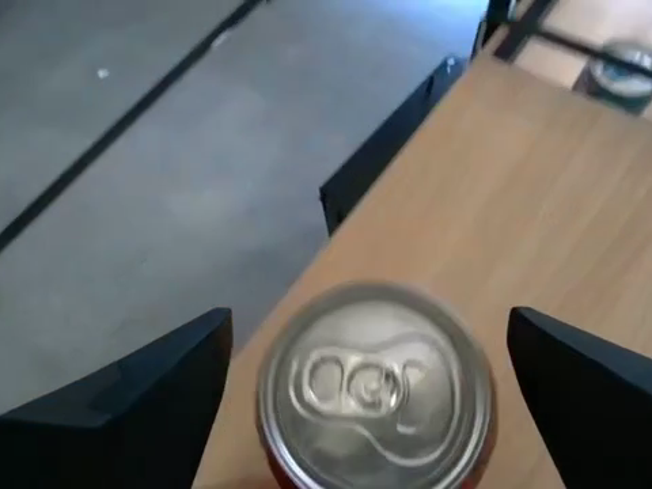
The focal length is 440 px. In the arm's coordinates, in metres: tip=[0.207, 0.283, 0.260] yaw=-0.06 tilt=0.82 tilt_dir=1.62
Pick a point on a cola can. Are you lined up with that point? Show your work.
Cola can: pixel (376, 391)
Spot straight below the gripper: (365, 325)
Error right in the picture ≈ 0.002 m
Error up in the picture ≈ -0.016 m
Picture right, in the arm's axes = (cos(yaw), sin(yaw)) = (cos(-0.06), sin(-0.06)) = (0.998, -0.060)
Picture up, in the arm's axes = (-sin(yaw), cos(yaw)) = (0.060, 0.998)
Move = error right × picture right + error up × picture up = 0.002 × (0.998, -0.060) + (-0.016) × (0.060, 0.998) = (0.001, -0.016) m
Target = tip + move = (0.207, 0.283) + (0.001, -0.016) = (0.208, 0.267) m
Length of the move = √(0.001² + (-0.016)²) = 0.016 m
Lined up (within 0.02 m)? 0.016 < 0.02, so yes
